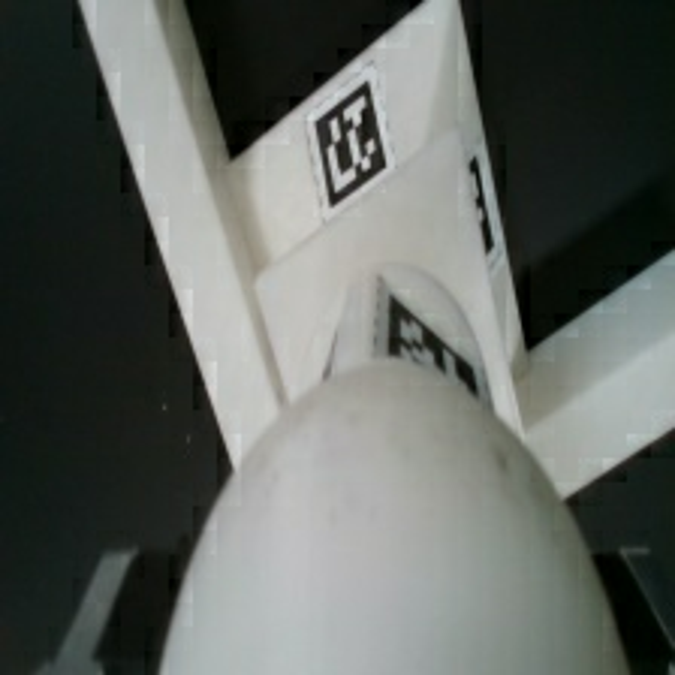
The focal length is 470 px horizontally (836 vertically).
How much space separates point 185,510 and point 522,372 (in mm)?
143

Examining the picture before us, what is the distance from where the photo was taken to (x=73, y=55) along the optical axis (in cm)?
17.0

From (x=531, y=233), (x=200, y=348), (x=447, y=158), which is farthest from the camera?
(x=531, y=233)

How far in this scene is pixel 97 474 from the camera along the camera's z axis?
0.667ft

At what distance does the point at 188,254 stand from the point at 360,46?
0.236 ft

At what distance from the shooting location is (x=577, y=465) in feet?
0.54

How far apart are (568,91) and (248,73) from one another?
11.4 centimetres

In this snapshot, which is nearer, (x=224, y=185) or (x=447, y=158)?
(x=447, y=158)

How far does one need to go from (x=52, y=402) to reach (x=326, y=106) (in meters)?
0.13

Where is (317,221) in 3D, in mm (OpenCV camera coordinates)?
(-8, -21, 162)

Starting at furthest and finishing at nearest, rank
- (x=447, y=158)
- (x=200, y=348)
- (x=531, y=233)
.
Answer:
(x=531, y=233), (x=200, y=348), (x=447, y=158)

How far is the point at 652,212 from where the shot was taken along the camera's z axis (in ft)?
0.59

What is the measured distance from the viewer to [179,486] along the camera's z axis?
204 mm

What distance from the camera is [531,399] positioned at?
0.17 m

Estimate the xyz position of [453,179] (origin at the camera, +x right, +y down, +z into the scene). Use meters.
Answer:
(0.027, -0.021, 0.115)

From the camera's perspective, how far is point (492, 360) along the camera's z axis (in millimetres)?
124

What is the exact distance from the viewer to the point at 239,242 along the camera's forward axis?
16.3cm

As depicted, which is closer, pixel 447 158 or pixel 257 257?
pixel 447 158

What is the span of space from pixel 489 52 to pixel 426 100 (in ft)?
0.10

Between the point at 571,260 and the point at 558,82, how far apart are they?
38mm

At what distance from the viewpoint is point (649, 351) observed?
6.19 inches

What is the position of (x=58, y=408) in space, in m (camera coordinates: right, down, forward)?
(-0.117, 0.018, 0.197)
